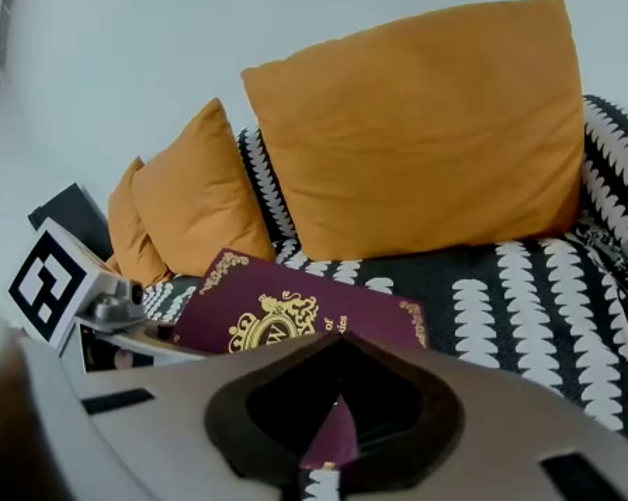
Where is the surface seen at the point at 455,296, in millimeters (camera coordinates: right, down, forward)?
(180, 64, 234)

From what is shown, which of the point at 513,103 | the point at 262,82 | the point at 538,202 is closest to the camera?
the point at 513,103

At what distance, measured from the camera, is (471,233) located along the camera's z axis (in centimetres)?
24.7

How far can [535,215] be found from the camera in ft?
0.626

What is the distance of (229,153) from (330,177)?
230mm

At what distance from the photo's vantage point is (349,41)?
201 millimetres

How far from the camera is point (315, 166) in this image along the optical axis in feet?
0.962

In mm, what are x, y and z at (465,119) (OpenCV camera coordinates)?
(171, -150, 177)

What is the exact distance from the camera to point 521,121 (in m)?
0.147

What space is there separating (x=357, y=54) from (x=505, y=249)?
13.22 inches

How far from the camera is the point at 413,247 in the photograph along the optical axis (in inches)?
11.87

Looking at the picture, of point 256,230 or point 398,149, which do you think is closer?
point 398,149

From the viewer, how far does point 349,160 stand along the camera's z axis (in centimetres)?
26.3

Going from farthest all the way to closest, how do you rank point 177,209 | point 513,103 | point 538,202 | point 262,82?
1. point 177,209
2. point 262,82
3. point 538,202
4. point 513,103

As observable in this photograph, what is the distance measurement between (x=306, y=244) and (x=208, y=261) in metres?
0.250

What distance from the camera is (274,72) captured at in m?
0.258

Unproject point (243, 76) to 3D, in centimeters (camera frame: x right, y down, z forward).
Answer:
(-13.5, -30.0, 29.8)

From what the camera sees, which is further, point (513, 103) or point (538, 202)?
point (538, 202)

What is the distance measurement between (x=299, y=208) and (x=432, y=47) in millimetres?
304

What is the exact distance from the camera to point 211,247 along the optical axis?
0.456 meters

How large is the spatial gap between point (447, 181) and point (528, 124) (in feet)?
0.423

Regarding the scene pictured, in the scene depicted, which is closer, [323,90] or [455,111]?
[455,111]

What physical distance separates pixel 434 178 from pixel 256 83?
31.4 cm
